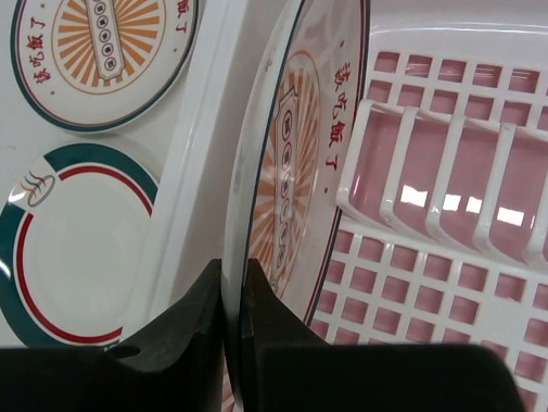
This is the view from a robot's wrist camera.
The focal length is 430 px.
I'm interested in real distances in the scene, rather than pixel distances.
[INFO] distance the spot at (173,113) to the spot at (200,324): 10.6 inches.
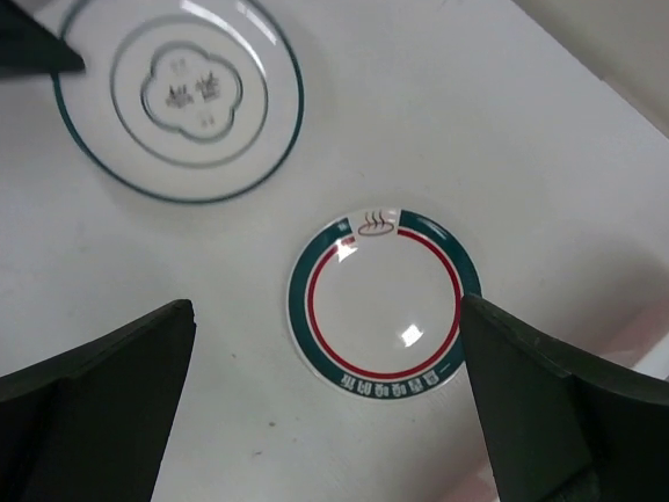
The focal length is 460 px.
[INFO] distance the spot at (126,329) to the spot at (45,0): 23.3 inches.
